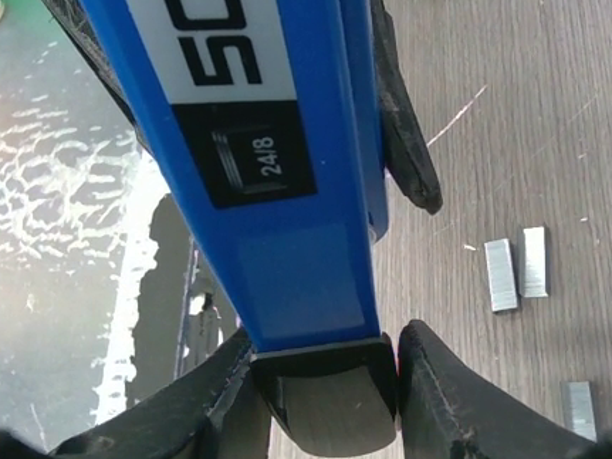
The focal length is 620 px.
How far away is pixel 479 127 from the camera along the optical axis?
340 millimetres

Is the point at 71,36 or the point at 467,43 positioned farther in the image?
the point at 467,43

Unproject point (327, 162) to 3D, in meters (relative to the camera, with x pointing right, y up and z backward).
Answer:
(0.003, 0.009, -0.086)

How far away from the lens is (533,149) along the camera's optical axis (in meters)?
0.317

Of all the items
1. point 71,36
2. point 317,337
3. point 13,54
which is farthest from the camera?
point 13,54

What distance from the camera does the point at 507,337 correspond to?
0.287 m

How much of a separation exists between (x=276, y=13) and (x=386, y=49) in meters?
0.072

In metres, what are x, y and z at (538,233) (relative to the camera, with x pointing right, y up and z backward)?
(0.115, -0.002, -0.297)

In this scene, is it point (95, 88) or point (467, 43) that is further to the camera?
point (95, 88)

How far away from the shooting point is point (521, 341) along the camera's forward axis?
28.3 cm

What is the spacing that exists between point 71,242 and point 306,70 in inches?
17.96

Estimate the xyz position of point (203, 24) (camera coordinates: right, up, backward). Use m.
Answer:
(-0.011, 0.023, -0.071)

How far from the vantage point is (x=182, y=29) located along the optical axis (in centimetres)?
7.2

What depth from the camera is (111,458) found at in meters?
0.068

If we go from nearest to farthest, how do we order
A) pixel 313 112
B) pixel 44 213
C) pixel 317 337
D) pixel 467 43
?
pixel 313 112 → pixel 317 337 → pixel 467 43 → pixel 44 213

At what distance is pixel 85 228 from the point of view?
1.604ft

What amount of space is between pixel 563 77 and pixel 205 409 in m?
0.301

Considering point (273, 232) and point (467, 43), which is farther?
point (467, 43)

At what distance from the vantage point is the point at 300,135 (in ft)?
0.270

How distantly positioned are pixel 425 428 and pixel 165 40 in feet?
0.230

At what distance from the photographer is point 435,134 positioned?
1.163ft

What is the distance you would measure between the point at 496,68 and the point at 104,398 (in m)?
0.322

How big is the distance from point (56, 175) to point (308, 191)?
499 mm
